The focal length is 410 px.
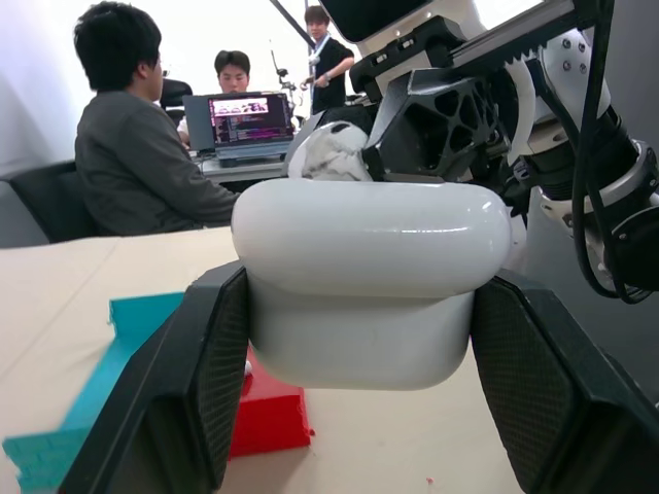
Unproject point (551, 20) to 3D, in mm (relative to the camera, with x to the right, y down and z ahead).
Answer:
(65, -66, 117)

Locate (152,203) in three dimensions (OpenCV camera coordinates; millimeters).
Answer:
(-451, -114, 1048)

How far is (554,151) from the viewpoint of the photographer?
0.881 feet

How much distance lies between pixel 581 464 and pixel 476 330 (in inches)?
1.36

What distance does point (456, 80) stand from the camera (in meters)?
0.120

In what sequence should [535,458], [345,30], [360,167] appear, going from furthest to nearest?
1. [345,30]
2. [360,167]
3. [535,458]

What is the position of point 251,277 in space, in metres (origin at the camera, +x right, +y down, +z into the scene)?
(-0.016, 0.006, 0.088)

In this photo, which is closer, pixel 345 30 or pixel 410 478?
pixel 345 30

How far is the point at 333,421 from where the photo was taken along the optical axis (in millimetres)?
280

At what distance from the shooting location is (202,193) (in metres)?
1.061

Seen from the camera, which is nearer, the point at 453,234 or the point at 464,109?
the point at 453,234

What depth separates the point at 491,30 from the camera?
0.413 ft

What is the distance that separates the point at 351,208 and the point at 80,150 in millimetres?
1181

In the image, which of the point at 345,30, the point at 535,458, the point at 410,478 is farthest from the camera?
the point at 410,478

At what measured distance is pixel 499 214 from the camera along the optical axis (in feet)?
0.255

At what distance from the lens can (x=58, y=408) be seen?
1.016 ft

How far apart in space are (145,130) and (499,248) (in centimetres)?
110.8

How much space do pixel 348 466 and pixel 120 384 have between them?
221 mm

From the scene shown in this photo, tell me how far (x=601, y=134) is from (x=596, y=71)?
0.118m

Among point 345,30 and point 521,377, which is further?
point 345,30

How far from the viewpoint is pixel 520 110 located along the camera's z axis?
0.161 metres

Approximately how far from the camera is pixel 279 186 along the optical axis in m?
0.081
